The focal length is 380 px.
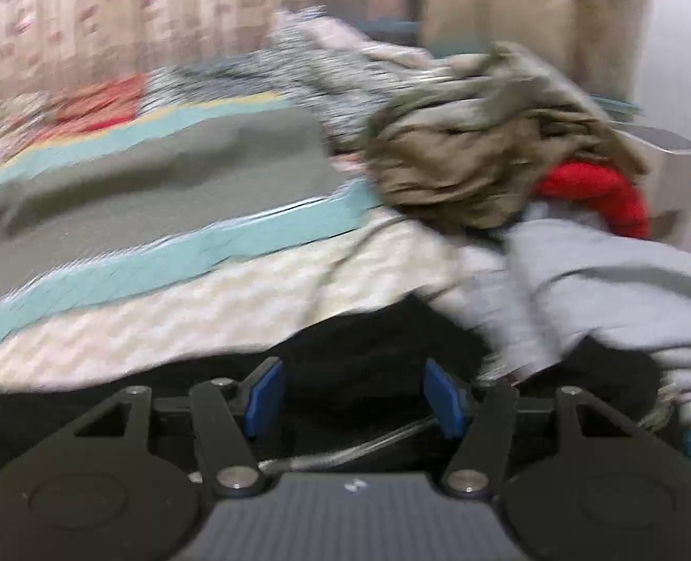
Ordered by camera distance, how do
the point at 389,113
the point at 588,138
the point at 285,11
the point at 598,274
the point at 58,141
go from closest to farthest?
the point at 598,274
the point at 588,138
the point at 389,113
the point at 58,141
the point at 285,11

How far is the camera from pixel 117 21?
87.1cm

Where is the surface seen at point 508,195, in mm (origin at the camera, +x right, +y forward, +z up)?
(151, 335, 78)

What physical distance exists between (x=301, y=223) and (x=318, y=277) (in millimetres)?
114

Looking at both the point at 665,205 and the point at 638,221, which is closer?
the point at 638,221

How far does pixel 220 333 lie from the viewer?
29.3cm

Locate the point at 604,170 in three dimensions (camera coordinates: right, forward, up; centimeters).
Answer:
(26.3, 32.4, 11.1)

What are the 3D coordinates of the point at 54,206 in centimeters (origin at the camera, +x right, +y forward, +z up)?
(-42.5, 44.8, 10.4)

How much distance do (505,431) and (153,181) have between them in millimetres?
567

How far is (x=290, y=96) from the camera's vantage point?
71.4cm

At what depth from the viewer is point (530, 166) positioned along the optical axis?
0.32 metres

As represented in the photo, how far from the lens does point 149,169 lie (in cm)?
50.6

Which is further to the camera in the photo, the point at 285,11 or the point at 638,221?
the point at 285,11

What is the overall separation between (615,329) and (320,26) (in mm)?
1023

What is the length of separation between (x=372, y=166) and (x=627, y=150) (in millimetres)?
286

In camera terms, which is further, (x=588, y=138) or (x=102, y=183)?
(x=102, y=183)

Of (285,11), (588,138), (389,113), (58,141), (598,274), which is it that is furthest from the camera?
(285,11)

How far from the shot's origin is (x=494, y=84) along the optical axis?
30.7 cm

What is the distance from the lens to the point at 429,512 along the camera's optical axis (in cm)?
4.9

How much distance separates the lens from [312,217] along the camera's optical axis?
0.45m

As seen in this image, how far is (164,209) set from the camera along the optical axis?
489 mm

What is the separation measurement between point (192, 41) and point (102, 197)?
0.90m

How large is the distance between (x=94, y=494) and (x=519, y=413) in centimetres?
8.8
